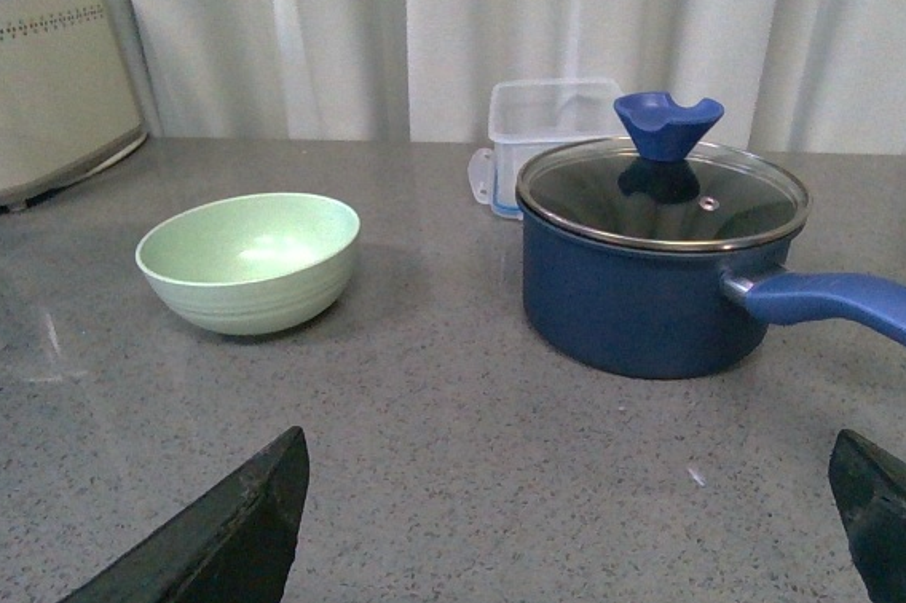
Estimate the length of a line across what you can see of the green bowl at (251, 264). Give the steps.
True size: about 12.4 cm
Edges: (137, 264), (354, 264)
Apparent size = 354 - 137 = 217 px
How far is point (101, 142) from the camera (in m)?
0.674
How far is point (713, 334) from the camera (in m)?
0.344
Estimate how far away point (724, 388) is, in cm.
35.6
